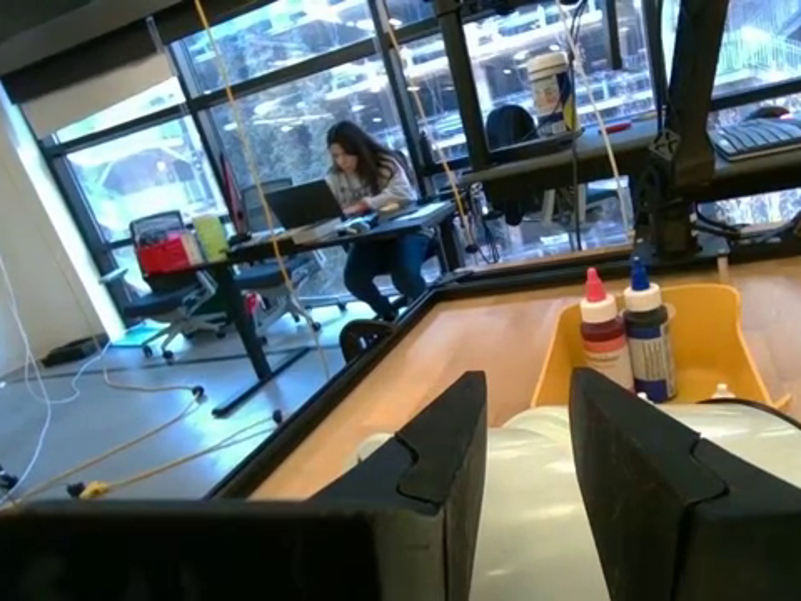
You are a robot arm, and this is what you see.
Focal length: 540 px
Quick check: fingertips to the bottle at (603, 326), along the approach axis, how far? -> 308mm
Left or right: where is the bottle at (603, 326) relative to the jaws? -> right
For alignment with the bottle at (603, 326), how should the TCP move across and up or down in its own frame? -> 88mm right, 109mm down
